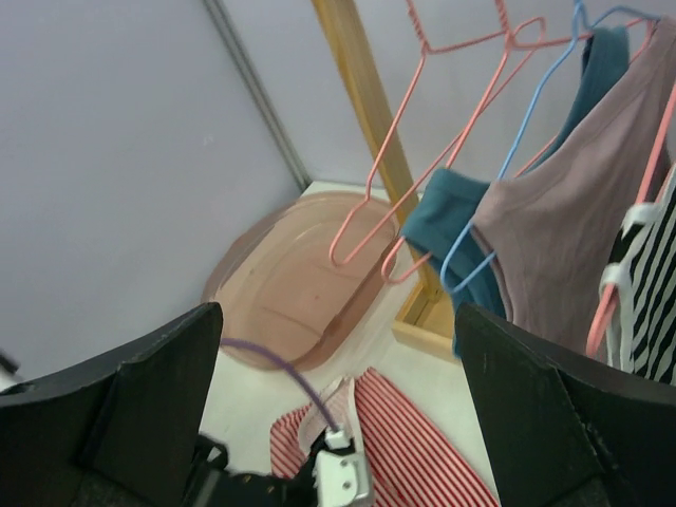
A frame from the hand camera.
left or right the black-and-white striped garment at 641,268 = right
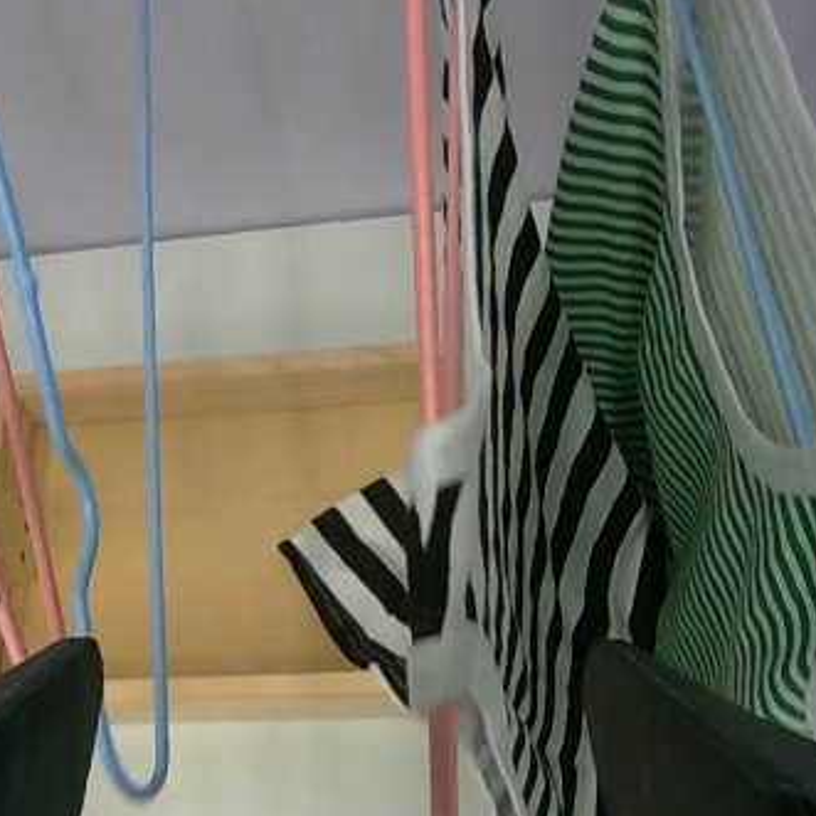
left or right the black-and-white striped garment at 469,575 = right
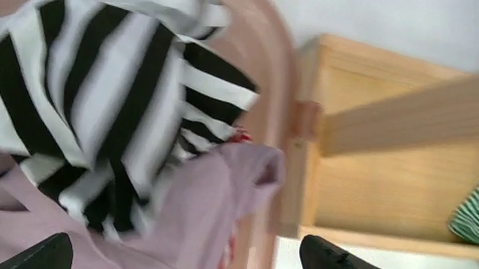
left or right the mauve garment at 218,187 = right
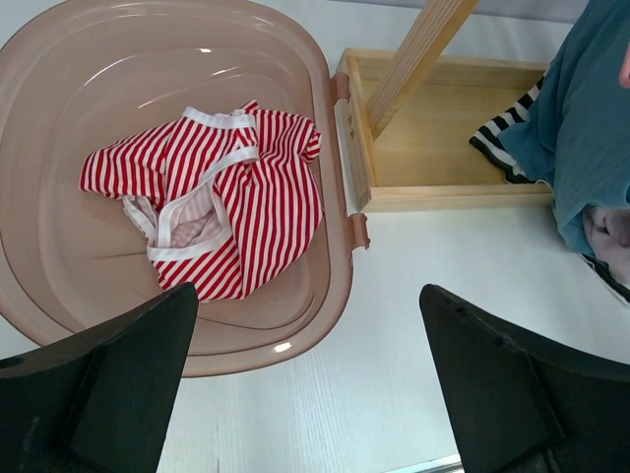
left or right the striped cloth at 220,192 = left
